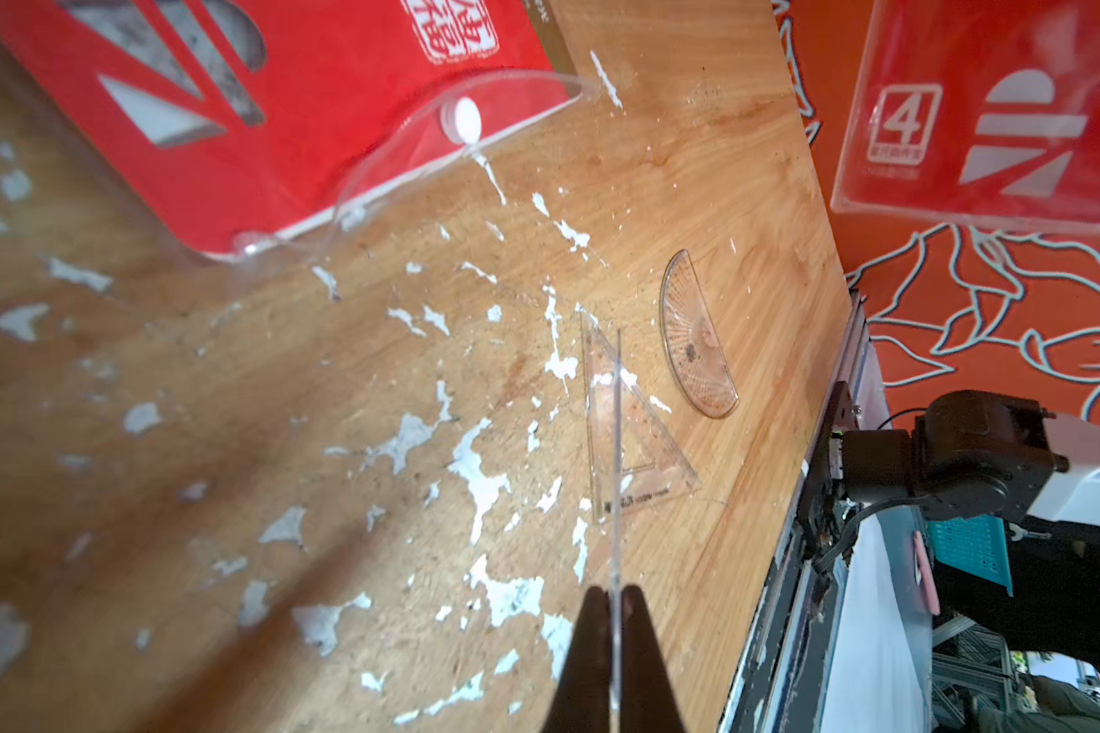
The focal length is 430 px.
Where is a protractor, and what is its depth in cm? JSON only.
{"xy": [700, 337], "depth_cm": 25.6}
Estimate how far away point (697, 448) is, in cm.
24.1
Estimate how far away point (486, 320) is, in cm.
14.9
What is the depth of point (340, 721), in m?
0.10
